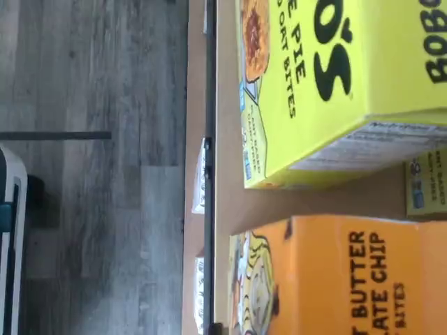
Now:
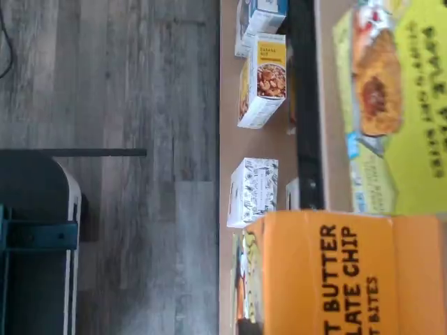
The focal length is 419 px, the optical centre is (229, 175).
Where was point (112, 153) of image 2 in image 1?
[73, 137]
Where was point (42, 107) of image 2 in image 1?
[3, 88]
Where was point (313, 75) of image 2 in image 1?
[212, 22]
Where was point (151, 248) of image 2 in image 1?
[114, 235]
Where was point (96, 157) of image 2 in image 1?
[57, 140]
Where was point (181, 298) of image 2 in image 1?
[146, 287]
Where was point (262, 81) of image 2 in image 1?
hidden
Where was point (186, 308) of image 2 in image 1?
[151, 298]
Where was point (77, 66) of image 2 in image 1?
[40, 46]
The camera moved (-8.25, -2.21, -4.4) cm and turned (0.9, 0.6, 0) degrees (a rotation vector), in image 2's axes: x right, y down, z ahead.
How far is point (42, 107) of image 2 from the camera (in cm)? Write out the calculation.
Same point in image 1: (3, 88)
Lens distortion: small
With the camera's turn undone = (3, 88) rotated by (-0.9, -0.6, 0) degrees = (-2, 94)
Parallax in x = -2 - 42 = -44 px
Pixels from centre = -2 - 229 = -231 px
Depth = (focal length * move right - pixels from centre * move ahead) / parallax = (419 * (-8.25) - (-231) * (-4.4)) / (-44) = (-3456.75 - 1016.4) / (-44) = -4473.15 / (-44) = 101.7 cm
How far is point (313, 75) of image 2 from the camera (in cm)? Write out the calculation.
Same point in image 1: (212, 22)
Lens distortion: small
With the camera's turn undone = (212, 22) rotated by (-0.9, -0.6, 0) degrees = (208, 29)
Parallax in x = 208 - 313 = -105 px
Pixels from centre = 208 - 229 = -21 px
Depth = (focal length * move right - pixels from centre * move ahead) / parallax = (419 * (-8.25) - (-21) * (-4.4)) / (-105) = (-3456.75 - 92.4) / (-105) = -3549.15 / (-105) = 33.8 cm
